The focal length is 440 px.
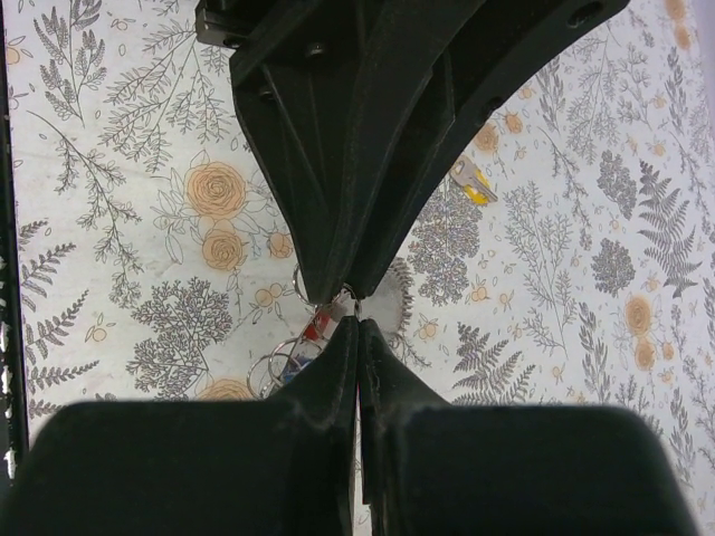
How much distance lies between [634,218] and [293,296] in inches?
14.77

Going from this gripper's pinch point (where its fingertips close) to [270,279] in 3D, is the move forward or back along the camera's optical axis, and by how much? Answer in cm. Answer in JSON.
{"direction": "forward", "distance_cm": 15.5}

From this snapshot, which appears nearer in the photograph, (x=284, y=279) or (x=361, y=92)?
(x=361, y=92)

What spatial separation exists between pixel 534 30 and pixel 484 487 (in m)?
0.109

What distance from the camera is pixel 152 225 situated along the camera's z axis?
0.278m

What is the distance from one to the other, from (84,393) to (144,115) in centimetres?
17.7

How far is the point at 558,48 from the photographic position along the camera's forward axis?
0.114m

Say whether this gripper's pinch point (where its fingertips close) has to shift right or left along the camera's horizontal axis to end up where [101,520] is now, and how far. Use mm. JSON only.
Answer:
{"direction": "left", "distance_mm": 17}

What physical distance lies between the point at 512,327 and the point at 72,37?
385 millimetres

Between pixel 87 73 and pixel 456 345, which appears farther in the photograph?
pixel 456 345

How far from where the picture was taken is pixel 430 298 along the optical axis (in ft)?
1.157

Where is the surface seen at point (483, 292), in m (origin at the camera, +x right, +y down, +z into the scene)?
(0.104, 0.016, 0.374)

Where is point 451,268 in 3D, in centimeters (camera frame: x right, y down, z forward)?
(7.5, -0.4, 36.4)

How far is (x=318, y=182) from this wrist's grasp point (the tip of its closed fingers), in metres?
0.050

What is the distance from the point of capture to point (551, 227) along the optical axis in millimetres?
411

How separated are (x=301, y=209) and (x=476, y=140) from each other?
0.282 m

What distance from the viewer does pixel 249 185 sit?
0.999ft

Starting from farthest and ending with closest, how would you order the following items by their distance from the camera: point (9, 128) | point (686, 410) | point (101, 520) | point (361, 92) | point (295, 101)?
point (686, 410), point (9, 128), point (295, 101), point (361, 92), point (101, 520)

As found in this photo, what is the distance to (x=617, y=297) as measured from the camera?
43.8 centimetres

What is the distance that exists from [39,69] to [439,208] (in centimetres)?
28.7

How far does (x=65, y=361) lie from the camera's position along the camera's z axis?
0.832ft

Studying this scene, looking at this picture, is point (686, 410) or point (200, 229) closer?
point (200, 229)

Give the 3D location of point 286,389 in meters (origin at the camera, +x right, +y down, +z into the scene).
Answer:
(-0.015, 0.023, 0.085)

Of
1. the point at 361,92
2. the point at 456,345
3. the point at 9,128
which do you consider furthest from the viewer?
the point at 456,345

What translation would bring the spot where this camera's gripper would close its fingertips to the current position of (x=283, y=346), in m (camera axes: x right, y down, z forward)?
(-0.053, 0.032, 0.154)

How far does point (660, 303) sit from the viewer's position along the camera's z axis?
46.3 cm

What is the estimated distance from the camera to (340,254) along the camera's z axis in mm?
139
